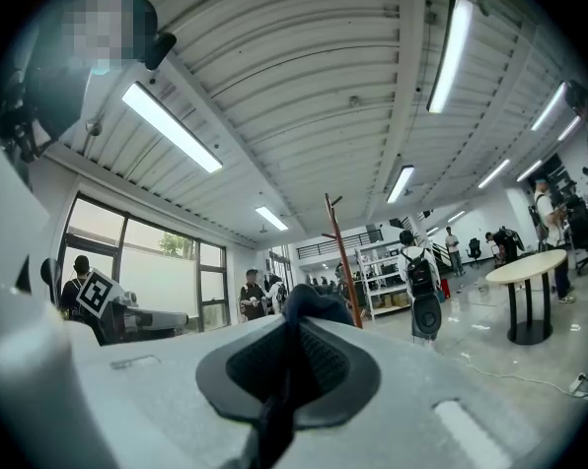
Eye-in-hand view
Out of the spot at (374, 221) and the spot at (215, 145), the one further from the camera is the spot at (374, 221).
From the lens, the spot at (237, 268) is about 394 cm away.
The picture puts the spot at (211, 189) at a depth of 230 cm.
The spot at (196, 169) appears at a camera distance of 184 cm.
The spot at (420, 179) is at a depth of 270 cm.
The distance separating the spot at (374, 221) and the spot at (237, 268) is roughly 422 cm.
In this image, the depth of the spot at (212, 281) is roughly 334 cm.
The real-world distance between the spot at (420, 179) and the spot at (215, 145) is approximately 399 cm.
